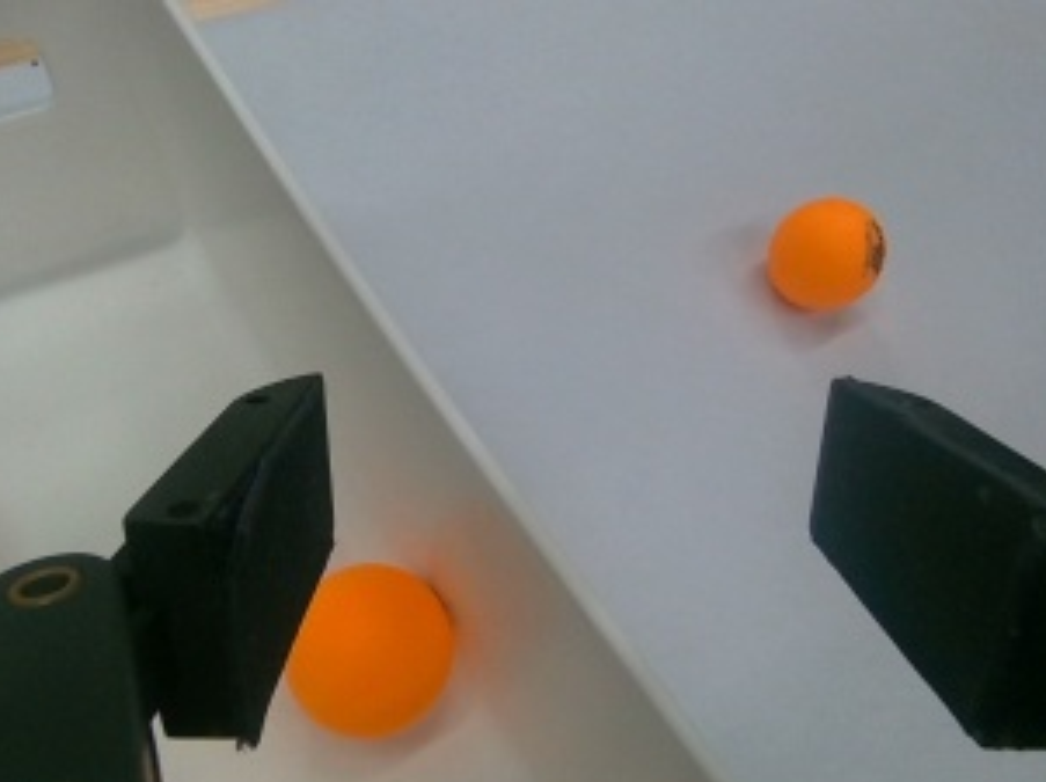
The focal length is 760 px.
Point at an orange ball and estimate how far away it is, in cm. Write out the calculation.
Pixel: (370, 648)
Edges: (348, 734), (403, 569)
Span in the image = sqrt((403 - 348)^2 + (734 - 569)^2) = 174 px
Real span ≈ 4.0 cm
Distance from the camera = focal length * real span / span in the image = 760 * 4.0 / 174 = 17.5 cm
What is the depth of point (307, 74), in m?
0.31
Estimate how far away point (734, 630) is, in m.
0.23
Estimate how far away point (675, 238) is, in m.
0.30
